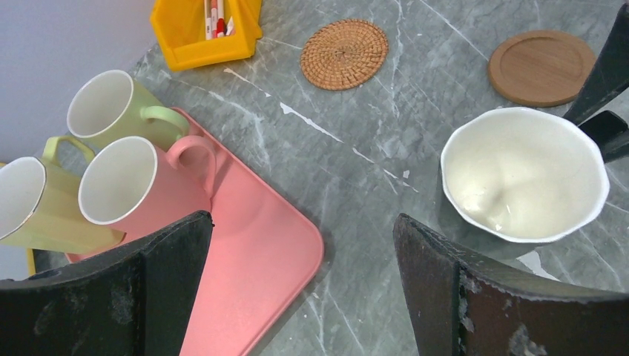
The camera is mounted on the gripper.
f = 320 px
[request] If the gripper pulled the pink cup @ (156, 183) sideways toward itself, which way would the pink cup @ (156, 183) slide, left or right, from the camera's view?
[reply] Right.
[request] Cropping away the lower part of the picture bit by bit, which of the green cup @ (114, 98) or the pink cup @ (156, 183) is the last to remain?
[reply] The green cup.
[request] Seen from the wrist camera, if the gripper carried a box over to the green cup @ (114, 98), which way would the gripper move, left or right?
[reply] Left.
